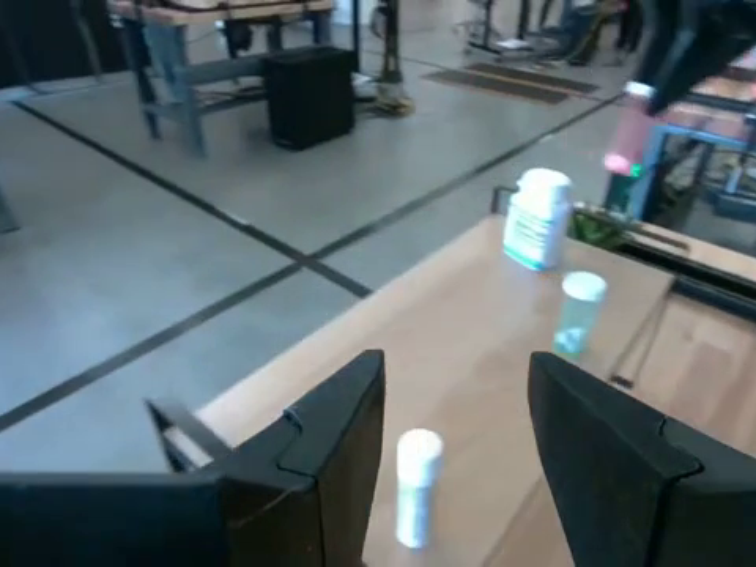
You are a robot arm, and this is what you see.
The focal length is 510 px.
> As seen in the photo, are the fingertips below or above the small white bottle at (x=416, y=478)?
In the photo, the fingertips are above the small white bottle at (x=416, y=478).
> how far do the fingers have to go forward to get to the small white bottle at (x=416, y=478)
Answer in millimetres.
Estimated 85 mm.
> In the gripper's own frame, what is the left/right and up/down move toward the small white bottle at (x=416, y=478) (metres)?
Move the gripper 0.011 m to the left and 0.100 m down.
